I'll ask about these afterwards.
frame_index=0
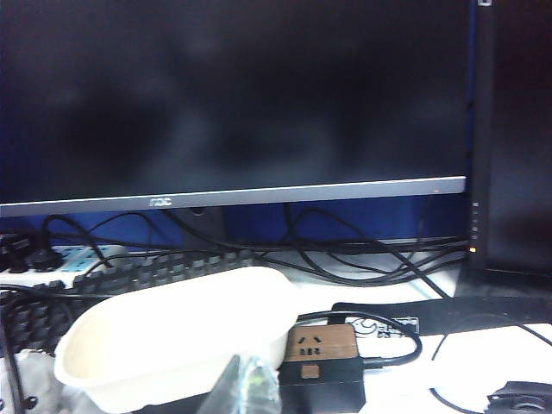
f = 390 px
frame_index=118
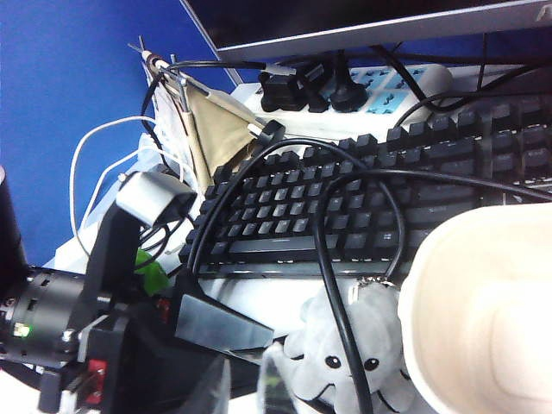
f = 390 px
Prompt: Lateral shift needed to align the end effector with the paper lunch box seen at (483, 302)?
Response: 4.8 inches right

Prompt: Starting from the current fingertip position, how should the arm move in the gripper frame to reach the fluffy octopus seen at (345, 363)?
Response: 1.7 inches right / 4.2 inches down / 3.1 inches forward

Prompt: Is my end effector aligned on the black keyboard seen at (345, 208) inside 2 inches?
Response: no

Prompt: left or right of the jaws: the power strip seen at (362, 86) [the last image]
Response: right

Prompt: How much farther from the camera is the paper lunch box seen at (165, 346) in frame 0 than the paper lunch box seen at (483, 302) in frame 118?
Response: 5.4 inches

